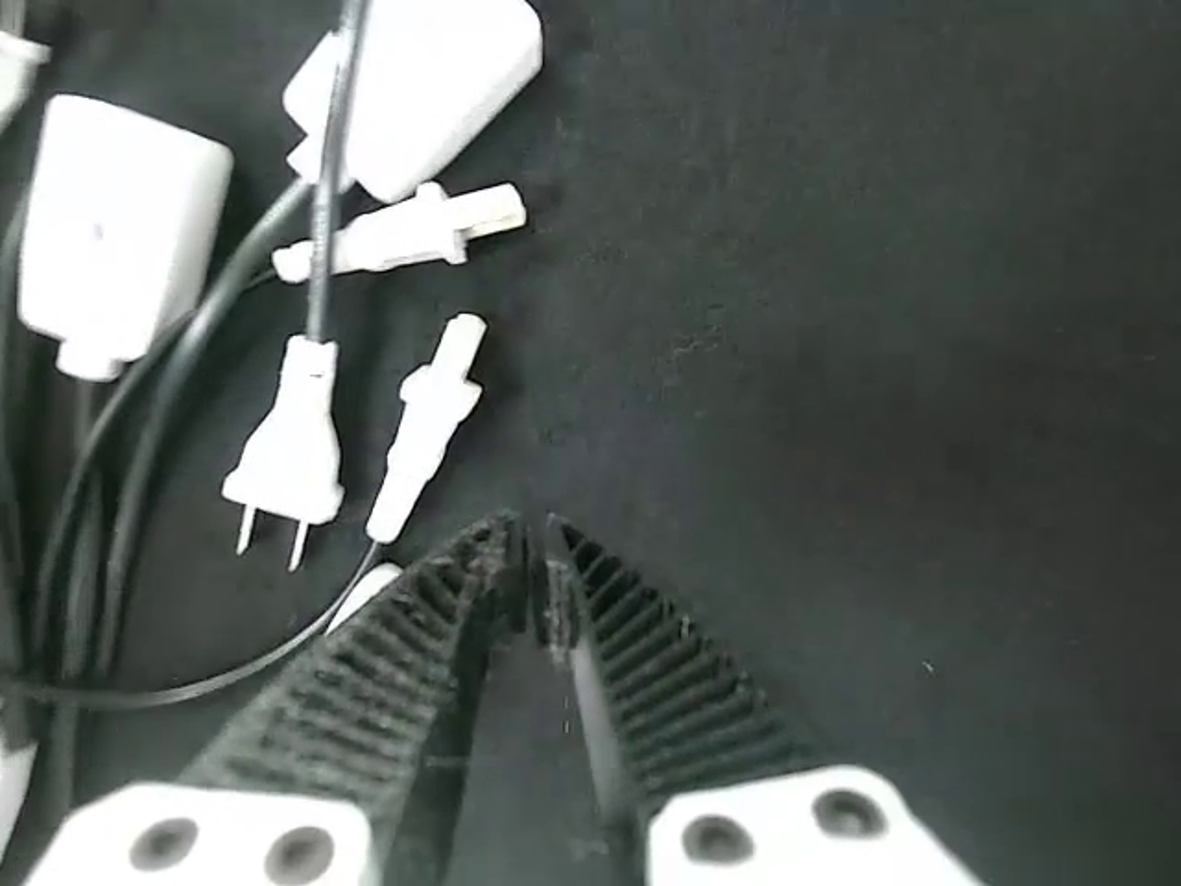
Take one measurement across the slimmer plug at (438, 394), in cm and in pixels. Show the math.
True span: about 5.1 cm
Edges: (373, 507), (482, 319)
Span in pixels = sqrt((482 - 373)^2 + (507 - 319)^2) = 217 px
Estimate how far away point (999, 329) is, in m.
0.190
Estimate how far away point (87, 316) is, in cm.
17.3
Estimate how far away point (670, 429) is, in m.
0.193
